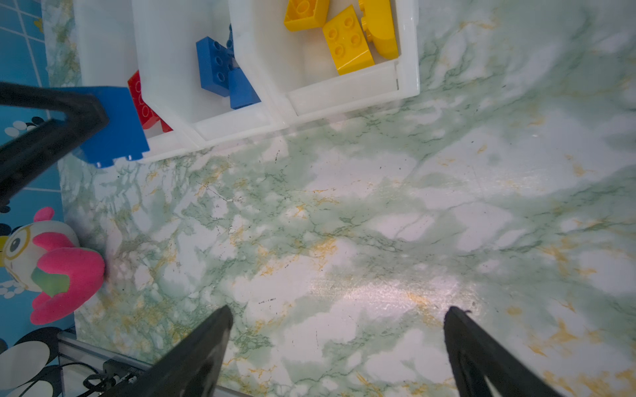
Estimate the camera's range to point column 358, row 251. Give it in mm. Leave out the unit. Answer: 224
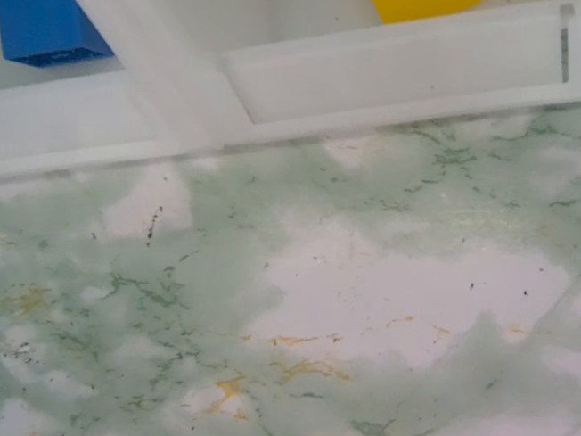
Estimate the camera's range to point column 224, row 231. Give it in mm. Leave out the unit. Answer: 230
